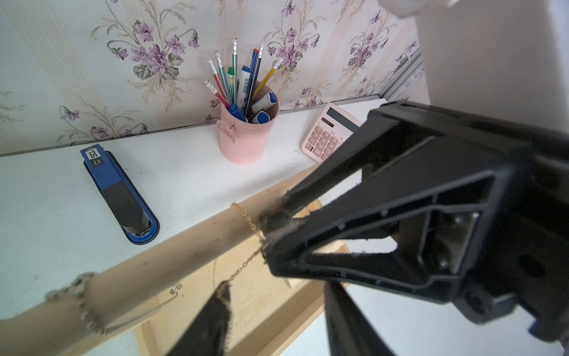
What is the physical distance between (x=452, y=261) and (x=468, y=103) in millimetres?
62

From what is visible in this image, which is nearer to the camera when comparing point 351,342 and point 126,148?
point 351,342

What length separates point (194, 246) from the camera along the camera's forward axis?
0.086m

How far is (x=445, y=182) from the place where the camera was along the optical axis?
6.2cm

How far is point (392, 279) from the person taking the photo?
84mm

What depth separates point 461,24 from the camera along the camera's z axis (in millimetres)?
68

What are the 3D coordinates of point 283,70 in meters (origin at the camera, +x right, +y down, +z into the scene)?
(0.005, -0.207, 0.419)

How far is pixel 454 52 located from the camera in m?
0.076

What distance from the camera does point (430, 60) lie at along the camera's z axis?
0.288 feet

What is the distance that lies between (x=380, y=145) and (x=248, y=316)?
0.296m

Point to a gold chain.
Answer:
(247, 219)

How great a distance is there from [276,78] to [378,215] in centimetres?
41.7

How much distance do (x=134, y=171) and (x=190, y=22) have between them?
0.228 metres

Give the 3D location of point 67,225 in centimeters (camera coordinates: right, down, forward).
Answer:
(-29.2, 6.3, 27.2)

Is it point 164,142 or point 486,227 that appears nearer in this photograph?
point 486,227

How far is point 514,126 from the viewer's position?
0.071m

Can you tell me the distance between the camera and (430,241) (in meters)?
0.082

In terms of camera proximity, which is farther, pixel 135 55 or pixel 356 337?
pixel 135 55
